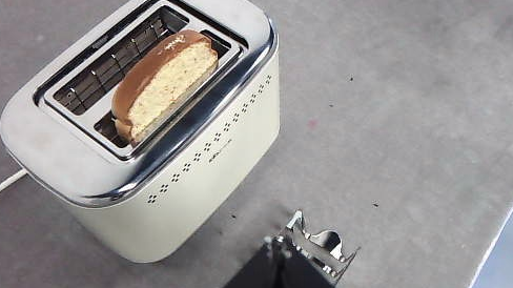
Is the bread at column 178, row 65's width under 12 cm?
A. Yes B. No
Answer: A
